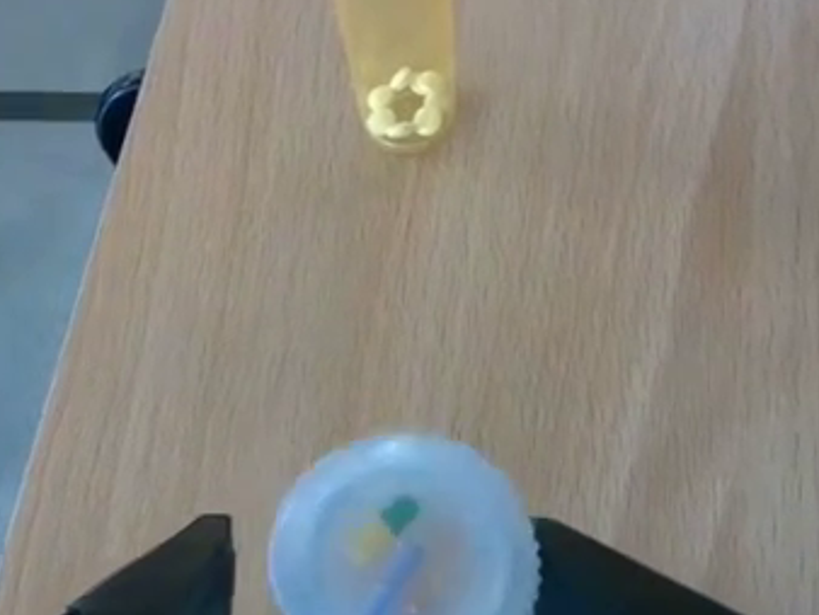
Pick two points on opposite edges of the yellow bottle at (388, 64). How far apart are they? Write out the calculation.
True size ≈ 2.2 cm
Opposite edges: (347, 64), (454, 64)
Apparent size = 454 - 347 = 107 px
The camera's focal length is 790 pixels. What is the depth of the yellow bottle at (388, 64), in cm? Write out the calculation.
Depth = focal length × true size / apparent size = 790 × 2.2 / 107 = 16.2 cm
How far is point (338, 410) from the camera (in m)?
0.157
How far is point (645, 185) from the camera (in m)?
0.161
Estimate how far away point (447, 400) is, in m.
0.153
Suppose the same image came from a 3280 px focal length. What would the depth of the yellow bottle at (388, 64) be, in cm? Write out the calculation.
Depth = focal length × true size / apparent size = 3280 × 2.2 / 107 = 67.4 cm
